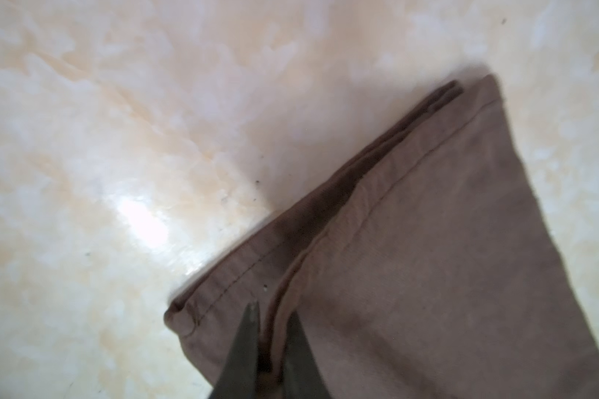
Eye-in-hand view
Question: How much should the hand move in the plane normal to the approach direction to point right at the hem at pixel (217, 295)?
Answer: left: 2.9cm, down: 3.3cm

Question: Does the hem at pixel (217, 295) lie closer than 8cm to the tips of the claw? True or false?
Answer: true

